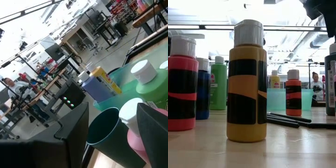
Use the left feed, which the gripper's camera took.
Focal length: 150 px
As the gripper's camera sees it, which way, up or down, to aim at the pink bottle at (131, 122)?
Down

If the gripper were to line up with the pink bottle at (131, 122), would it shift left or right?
Right

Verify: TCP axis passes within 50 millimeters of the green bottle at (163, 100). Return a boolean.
False

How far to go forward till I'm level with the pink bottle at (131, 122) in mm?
10 millimeters

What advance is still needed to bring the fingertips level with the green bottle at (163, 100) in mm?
77 millimeters

